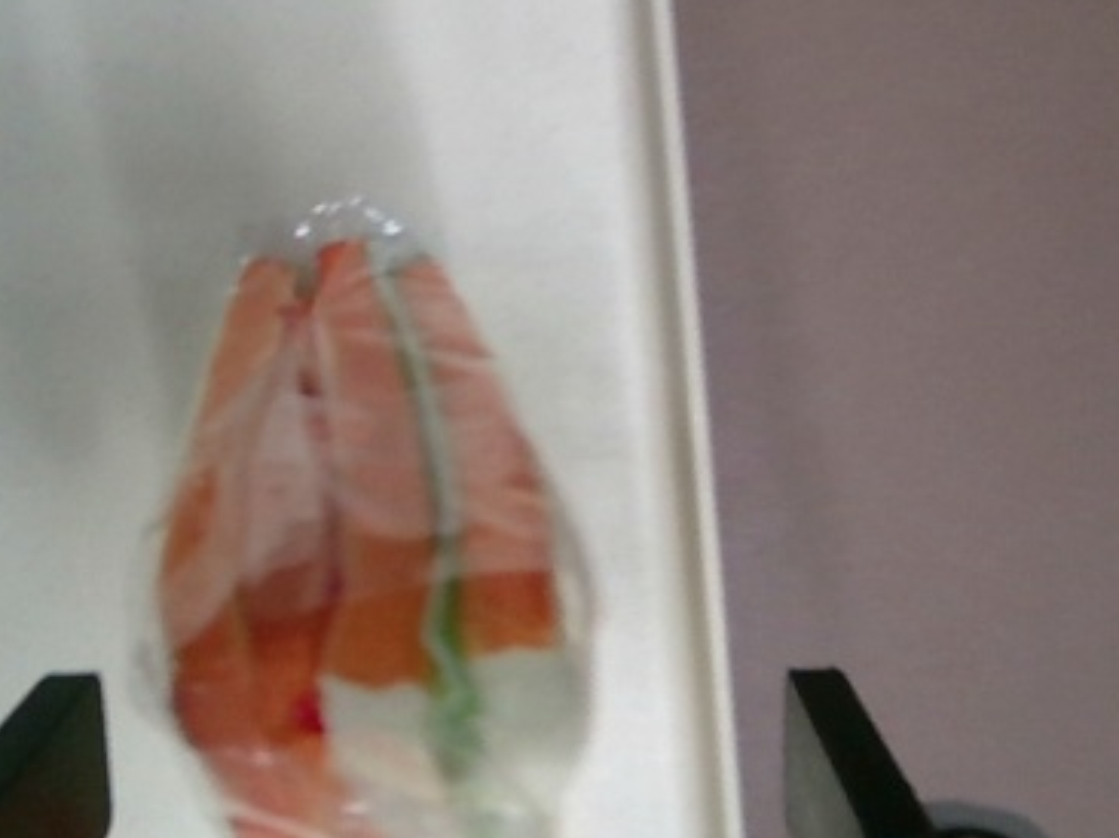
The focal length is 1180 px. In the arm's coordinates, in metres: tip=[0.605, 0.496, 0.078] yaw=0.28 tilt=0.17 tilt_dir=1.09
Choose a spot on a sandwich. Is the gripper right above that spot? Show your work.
Sandwich: at (359, 616)
Going straight down, the gripper lands at: (456, 684)
Offset right in the picture ~ -0.013 m
Offset up in the picture ~ 0.009 m
Picture right, in the arm's axes = (cos(yaw), sin(yaw)) = (cos(0.28), sin(0.28)) = (0.961, 0.276)
Picture up, in the arm's axes = (-sin(yaw), cos(yaw)) = (-0.276, 0.961)
Move = offset right * picture right + offset up * picture up = -0.013 * (0.961, 0.276) + 0.009 * (-0.276, 0.961) = (-0.015, 0.005) m
Target = tip + move = (0.605, 0.496) + (-0.015, 0.005) = (0.590, 0.501) m
Length of the move = sqrt((-0.015)**2 + 0.005**2) = 0.016 m
Lined up (within 0.02 m)? 0.016 < 0.02, so yes
